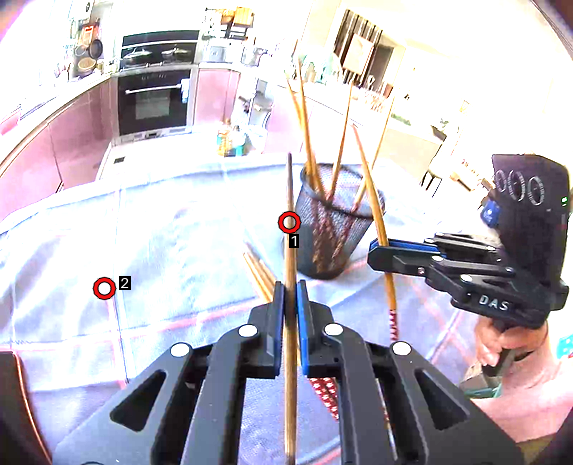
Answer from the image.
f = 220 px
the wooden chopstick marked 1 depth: 16 centimeters.
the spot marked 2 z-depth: 15 centimeters.
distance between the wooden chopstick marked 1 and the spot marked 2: 18 centimeters.
